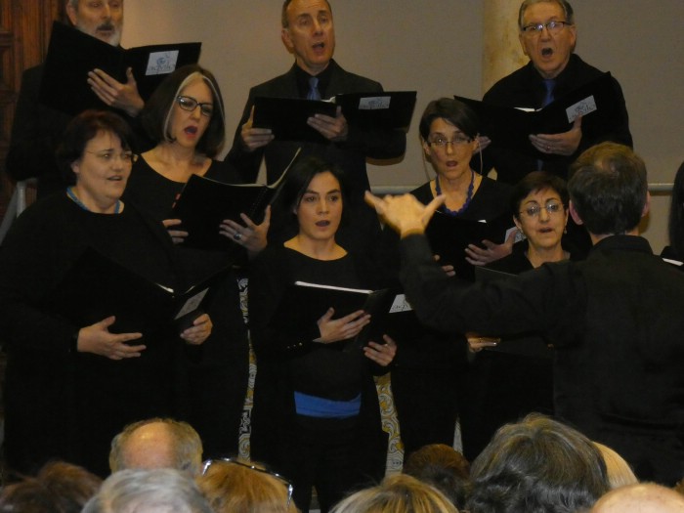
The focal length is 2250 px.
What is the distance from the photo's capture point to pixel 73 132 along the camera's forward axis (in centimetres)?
887

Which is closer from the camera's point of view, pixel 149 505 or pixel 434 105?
pixel 149 505

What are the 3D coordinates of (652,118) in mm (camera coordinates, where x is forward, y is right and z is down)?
(15969, 2204, -979)

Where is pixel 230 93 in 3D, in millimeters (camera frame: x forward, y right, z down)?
(15078, -750, -1095)

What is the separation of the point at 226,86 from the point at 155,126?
5.42m

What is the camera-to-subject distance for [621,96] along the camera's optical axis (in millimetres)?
10172

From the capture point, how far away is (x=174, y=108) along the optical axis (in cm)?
970

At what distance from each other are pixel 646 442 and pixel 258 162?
169 inches

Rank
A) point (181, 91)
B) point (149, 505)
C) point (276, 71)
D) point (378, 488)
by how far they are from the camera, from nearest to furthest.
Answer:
point (149, 505), point (378, 488), point (181, 91), point (276, 71)

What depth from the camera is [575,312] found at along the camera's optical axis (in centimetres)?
653

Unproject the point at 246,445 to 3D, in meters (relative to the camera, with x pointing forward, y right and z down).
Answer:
(10.97, -0.46, 0.92)

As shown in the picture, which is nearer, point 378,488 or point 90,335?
point 378,488

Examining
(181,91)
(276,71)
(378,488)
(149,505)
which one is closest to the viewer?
(149,505)

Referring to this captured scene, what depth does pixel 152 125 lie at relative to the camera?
968 centimetres

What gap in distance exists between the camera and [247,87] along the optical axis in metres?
15.1

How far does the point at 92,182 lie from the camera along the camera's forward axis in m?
8.71

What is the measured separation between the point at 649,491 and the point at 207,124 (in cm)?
624

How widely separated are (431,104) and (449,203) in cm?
61

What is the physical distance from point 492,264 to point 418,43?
6310 mm

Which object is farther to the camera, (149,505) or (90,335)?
(90,335)

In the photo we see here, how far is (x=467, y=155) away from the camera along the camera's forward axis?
10391 millimetres

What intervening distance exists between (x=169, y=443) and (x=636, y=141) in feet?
32.2

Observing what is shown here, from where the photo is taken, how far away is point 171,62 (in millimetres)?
9937
